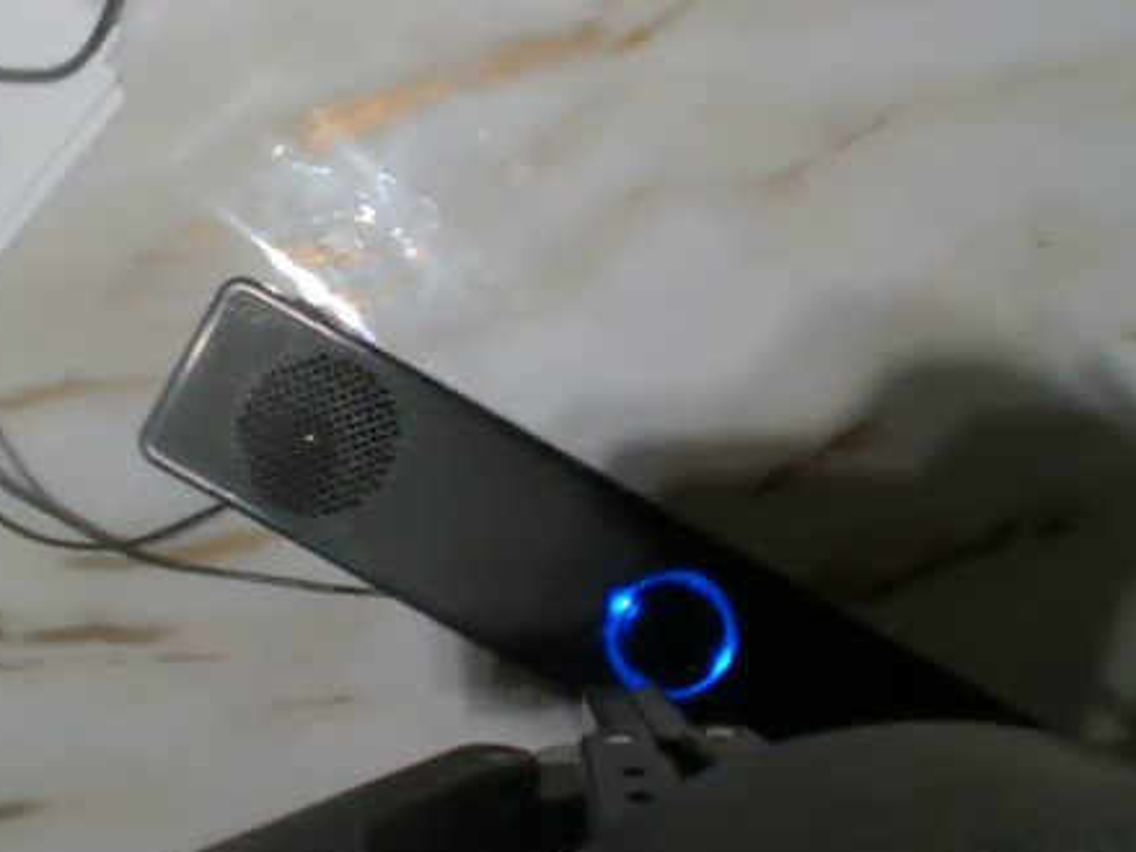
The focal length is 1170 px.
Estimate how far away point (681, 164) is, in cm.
37.2
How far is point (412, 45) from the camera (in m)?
0.37
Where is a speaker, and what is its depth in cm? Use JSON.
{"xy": [298, 423], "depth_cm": 32.8}
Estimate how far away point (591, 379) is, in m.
0.38
